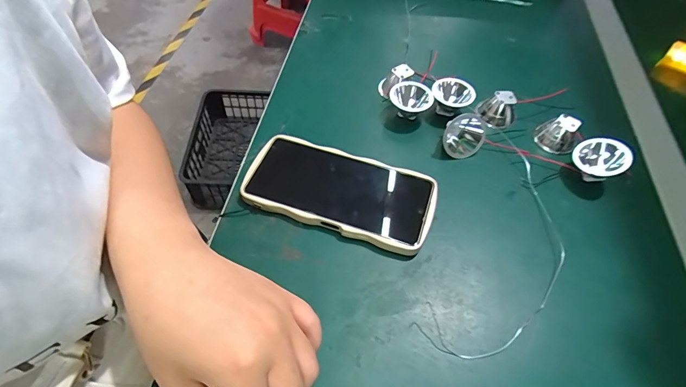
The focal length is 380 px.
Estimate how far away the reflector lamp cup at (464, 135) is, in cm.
38.4
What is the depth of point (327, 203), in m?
0.340
